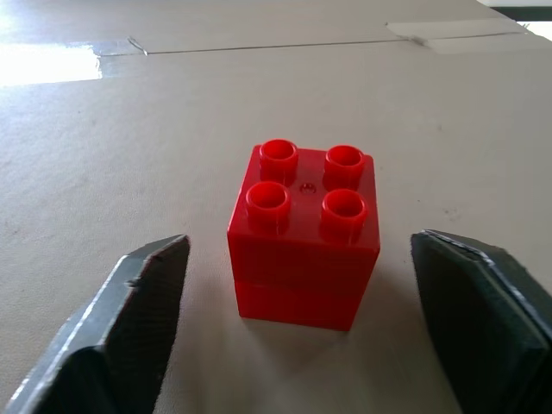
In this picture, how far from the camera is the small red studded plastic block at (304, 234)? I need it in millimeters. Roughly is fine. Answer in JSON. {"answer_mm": 71}
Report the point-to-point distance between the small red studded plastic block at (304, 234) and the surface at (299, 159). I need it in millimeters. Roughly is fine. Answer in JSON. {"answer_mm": 26}
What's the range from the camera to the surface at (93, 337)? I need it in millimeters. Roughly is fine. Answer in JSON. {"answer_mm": 58}
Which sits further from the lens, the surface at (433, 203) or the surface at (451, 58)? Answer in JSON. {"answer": "surface at (451, 58)"}
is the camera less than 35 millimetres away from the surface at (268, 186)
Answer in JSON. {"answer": false}
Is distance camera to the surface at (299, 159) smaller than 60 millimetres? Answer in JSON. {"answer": false}
